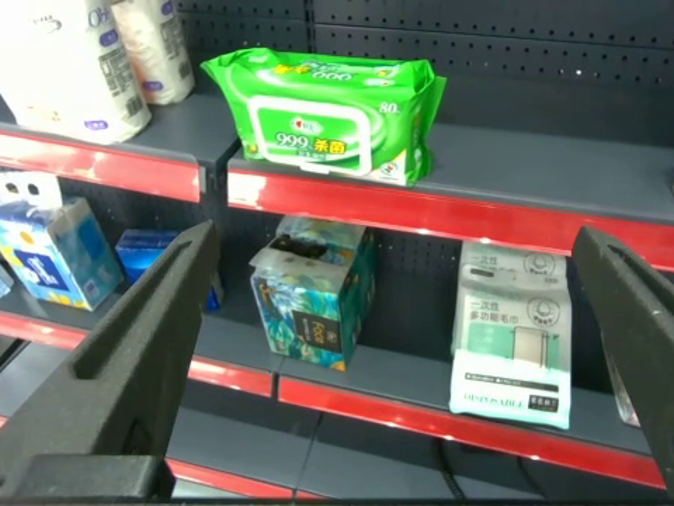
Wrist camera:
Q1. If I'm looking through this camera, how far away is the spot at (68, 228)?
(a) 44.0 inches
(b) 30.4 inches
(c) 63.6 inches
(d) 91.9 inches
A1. b

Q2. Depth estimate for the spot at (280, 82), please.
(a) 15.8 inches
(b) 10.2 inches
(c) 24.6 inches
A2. a

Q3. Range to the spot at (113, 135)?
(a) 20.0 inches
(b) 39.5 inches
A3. a

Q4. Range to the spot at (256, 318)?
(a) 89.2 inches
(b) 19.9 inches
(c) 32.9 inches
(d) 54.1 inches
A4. c

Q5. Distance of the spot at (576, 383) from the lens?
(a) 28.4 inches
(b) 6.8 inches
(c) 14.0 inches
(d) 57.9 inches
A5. a

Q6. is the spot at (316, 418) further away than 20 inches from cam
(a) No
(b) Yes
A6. b

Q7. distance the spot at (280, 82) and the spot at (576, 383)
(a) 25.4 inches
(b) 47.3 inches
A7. a

